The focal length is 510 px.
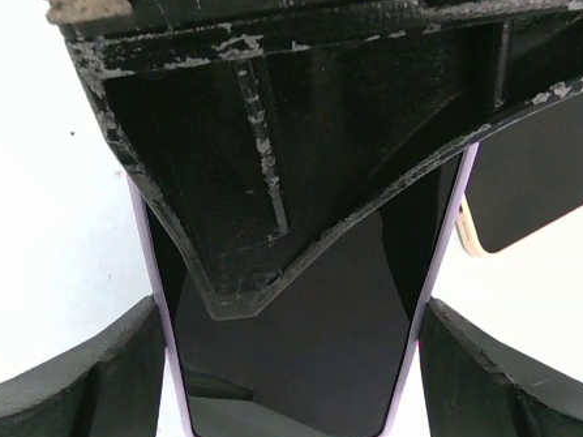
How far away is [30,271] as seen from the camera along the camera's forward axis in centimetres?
20.6

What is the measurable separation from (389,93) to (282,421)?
122 mm

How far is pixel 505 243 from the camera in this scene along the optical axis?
0.937ft

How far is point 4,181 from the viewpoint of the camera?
203 mm

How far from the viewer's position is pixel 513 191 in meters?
0.288

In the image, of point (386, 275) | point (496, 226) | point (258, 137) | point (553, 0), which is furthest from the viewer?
point (496, 226)

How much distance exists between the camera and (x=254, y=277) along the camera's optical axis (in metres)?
0.124

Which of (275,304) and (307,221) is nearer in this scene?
(307,221)

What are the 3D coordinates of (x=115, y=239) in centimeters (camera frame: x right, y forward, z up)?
(-7.5, 21.8, -0.9)

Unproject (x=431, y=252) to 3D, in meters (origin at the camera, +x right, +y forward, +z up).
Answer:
(0.035, 0.127, -0.009)

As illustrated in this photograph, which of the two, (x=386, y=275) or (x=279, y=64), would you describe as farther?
(x=386, y=275)

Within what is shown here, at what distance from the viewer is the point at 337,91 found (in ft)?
0.301

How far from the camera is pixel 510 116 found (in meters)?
0.084

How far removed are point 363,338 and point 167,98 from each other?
0.089 meters

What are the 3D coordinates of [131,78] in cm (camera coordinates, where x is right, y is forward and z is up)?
(-2.7, 8.7, 2.3)

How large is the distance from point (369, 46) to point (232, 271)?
0.062 m

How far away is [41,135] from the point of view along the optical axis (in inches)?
8.19

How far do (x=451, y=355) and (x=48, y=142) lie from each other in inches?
6.95

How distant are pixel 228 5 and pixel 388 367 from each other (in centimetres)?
11.7

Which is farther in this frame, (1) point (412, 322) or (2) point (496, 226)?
(2) point (496, 226)

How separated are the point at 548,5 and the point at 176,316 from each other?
11.0cm

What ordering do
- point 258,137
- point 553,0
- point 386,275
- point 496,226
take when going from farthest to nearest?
1. point 496,226
2. point 386,275
3. point 258,137
4. point 553,0

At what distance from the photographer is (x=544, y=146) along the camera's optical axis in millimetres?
297
